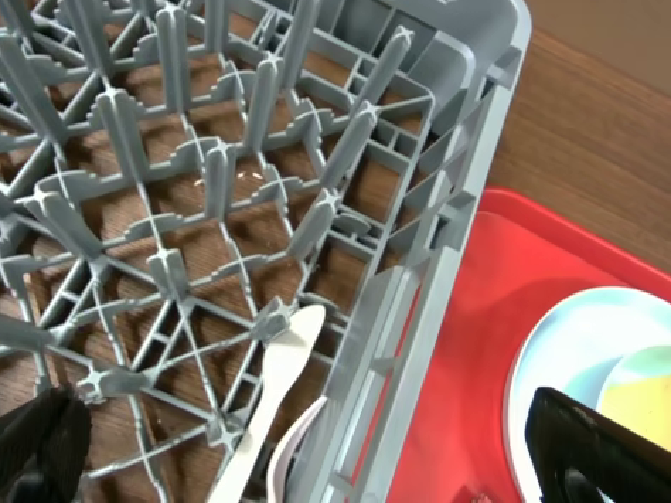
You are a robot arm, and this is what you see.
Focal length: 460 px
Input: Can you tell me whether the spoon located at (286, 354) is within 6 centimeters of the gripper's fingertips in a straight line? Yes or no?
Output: No.
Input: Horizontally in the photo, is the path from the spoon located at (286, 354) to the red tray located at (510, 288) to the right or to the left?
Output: right
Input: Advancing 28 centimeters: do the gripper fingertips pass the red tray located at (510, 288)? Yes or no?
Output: Yes.
